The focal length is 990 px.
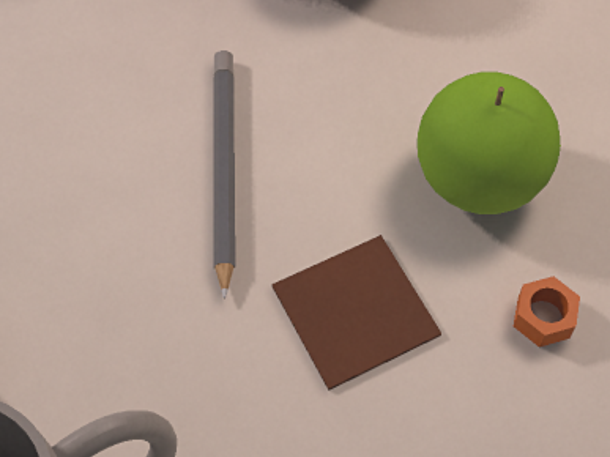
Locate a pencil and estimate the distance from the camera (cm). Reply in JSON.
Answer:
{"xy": [224, 170], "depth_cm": 47.1}

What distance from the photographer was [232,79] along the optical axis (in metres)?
0.502

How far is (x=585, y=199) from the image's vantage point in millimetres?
470

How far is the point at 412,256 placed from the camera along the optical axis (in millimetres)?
456

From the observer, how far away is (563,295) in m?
0.430

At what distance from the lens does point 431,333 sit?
433mm

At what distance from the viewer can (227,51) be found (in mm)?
508

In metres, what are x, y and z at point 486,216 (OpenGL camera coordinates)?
(0.086, 0.006, -0.466)

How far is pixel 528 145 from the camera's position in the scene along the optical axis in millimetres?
421

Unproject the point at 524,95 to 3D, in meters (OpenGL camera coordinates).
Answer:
(0.096, 0.058, -0.429)

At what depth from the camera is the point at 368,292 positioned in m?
0.444
